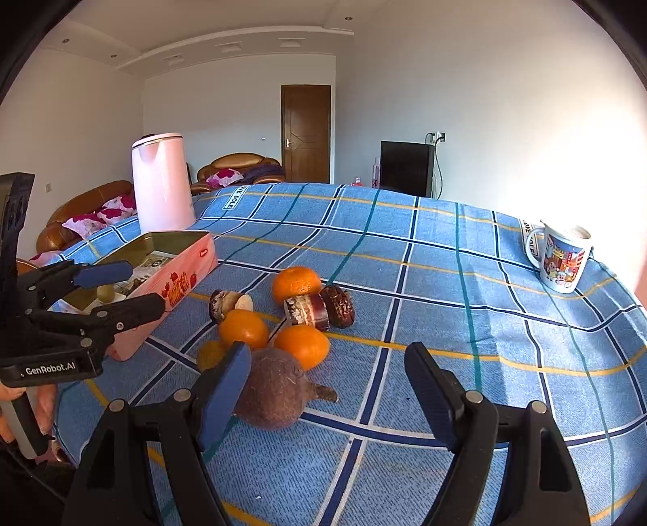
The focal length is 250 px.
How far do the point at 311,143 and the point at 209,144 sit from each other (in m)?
1.825

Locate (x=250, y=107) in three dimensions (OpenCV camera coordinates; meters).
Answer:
(-1.285, -2.914, 3.353)

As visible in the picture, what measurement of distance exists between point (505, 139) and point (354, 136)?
2.587 metres

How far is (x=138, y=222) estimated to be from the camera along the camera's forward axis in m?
0.470

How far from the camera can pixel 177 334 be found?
19.8 centimetres

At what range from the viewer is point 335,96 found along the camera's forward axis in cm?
356.1

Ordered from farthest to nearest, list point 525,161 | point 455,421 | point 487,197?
point 487,197
point 525,161
point 455,421

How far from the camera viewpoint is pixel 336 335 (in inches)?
8.17

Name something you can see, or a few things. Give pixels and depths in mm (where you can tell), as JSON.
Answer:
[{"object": "brown root", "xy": [275, 389], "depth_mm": 115}, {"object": "oranges", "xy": [297, 285], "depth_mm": 222}, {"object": "mug", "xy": [564, 259]}, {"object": "cloth", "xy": [445, 283], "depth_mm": 275}]

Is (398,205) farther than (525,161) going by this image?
No

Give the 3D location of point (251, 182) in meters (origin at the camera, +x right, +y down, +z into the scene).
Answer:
(-1.039, -1.335, 3.168)

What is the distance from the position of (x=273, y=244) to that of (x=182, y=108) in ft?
15.028

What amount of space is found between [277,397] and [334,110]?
4.751 meters

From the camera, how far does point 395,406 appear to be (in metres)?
0.145

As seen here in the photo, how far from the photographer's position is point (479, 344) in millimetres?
185

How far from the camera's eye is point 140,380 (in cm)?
14.7

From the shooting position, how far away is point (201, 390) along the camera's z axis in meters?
0.070

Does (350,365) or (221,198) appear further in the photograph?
(221,198)
